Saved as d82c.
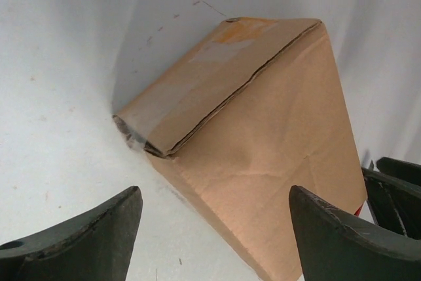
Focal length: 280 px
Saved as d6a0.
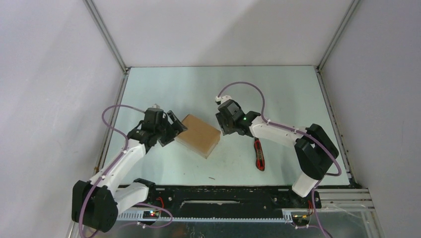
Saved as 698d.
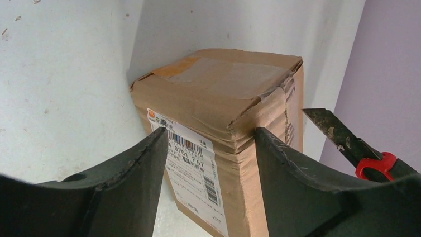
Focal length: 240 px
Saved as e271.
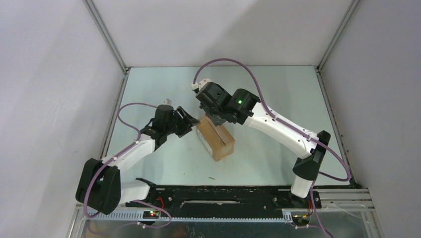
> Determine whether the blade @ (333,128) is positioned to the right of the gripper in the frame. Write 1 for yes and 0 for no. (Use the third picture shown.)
1
